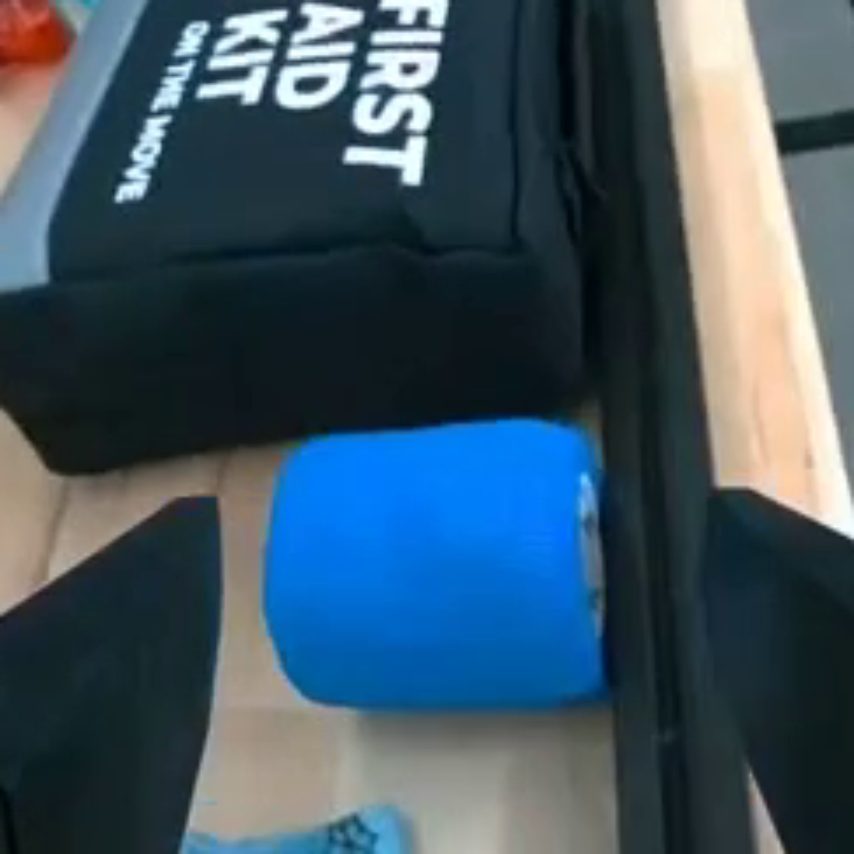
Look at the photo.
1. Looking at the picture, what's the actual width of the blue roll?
2.2 inches
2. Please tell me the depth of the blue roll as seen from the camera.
7.2 inches
